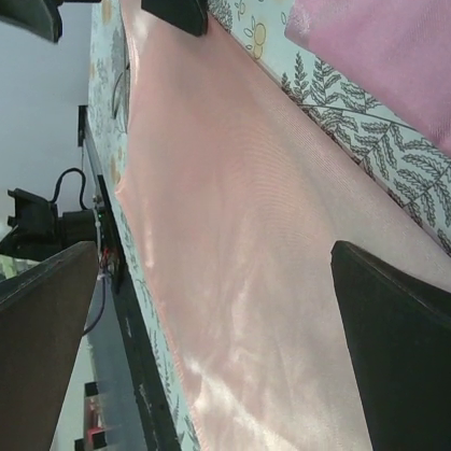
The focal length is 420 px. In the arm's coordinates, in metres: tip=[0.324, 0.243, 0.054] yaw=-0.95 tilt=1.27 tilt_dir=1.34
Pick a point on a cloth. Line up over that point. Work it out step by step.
Cloth: at (407, 12)
Going straight down, the gripper lands at: (315, 242)
Gap right in the picture ≈ 0.052 m
Gap up in the picture ≈ 0.071 m
Picture right, in the arm's axes = (cos(yaw), sin(yaw)) = (cos(-0.95), sin(-0.95)) = (0.582, -0.813)
Picture up, in the arm's axes = (-sin(yaw), cos(yaw)) = (0.813, 0.582)
Move = gap right × picture right + gap up × picture up = 0.052 × (0.582, -0.813) + 0.071 × (0.813, 0.582) = (0.088, -0.001) m
New position = tip + move = (0.324, 0.243) + (0.088, -0.001) = (0.412, 0.242) m
Distance to move = √(0.088² + (-0.001)²) = 0.088 m
Lined up before the move (within 0.02 m)? 0.088 ≥ 0.02, so no
